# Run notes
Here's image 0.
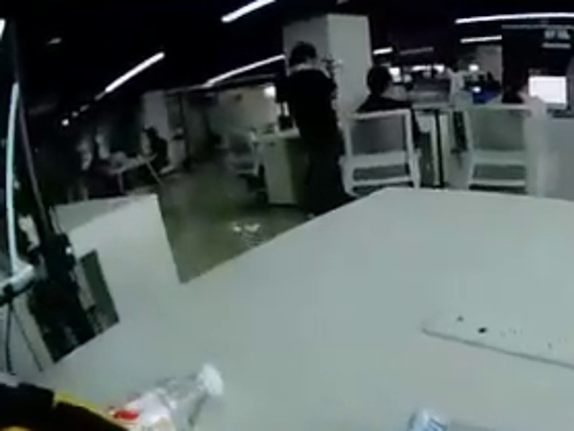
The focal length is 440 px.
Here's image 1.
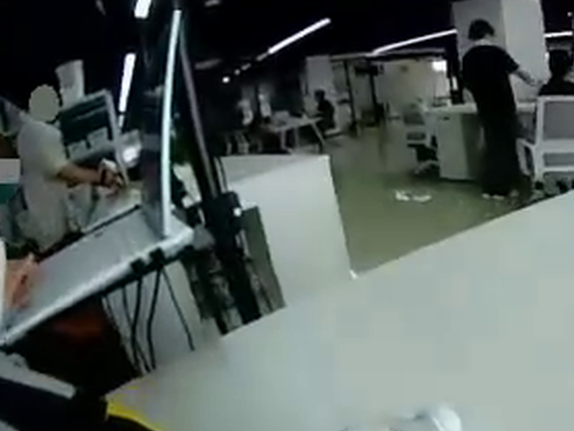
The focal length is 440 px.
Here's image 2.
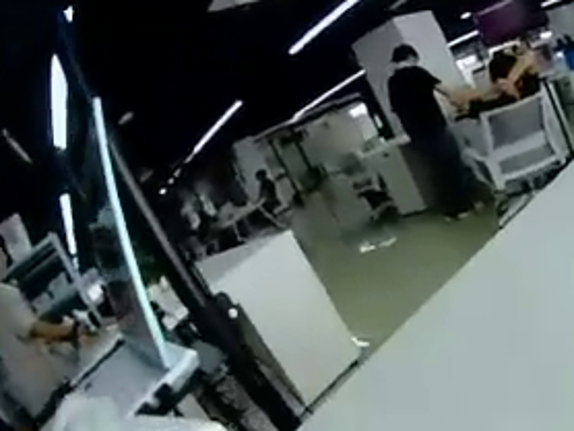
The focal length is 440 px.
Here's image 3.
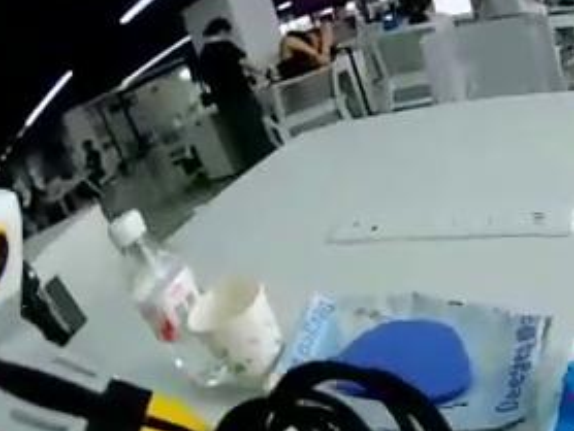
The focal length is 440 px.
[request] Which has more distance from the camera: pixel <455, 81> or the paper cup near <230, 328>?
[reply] pixel <455, 81>
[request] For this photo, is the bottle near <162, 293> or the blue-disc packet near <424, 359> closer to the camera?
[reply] blue-disc packet
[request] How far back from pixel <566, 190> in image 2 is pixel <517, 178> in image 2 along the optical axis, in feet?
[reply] 5.7
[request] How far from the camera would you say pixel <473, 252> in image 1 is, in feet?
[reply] 1.9
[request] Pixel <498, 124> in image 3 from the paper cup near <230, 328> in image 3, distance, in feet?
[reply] 2.1
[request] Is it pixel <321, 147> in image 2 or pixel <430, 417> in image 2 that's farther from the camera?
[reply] pixel <321, 147> in image 2
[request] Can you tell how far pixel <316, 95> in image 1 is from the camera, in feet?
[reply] 18.8
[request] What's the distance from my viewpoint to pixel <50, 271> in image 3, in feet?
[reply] 6.1
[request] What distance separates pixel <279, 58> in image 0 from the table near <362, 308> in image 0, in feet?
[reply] 20.0
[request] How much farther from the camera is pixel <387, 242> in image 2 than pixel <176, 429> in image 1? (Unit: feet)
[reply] 11.3
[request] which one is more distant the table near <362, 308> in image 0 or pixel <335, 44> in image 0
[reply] pixel <335, 44> in image 0
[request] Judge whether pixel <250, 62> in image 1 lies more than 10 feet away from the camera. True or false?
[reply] true
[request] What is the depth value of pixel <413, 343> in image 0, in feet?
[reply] 1.4
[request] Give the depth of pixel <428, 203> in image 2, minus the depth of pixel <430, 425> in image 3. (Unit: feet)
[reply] 12.6
